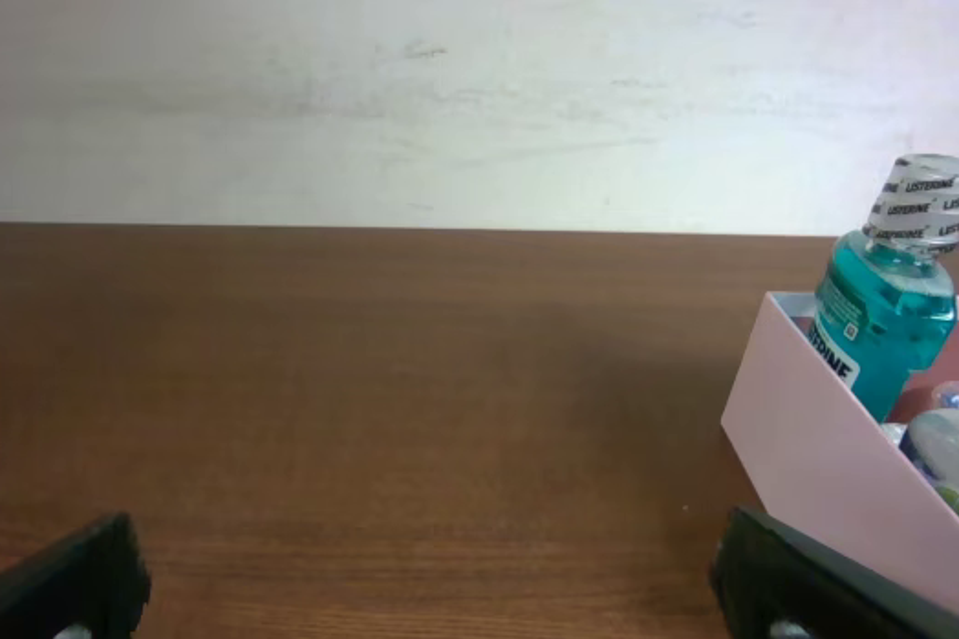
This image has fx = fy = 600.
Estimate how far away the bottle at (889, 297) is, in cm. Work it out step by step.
Physical span ≈ 9.8 cm
Edges: (853, 387), (947, 157)
Span in pixels = √((947 − 853)² + (387 − 157)²) = 248 px
Distance from the camera = focal length × physical span / span in pixels = 600 × 9.8 / 248 = 23.7 cm
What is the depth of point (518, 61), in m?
0.530
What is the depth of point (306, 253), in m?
0.571
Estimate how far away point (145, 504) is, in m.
0.314
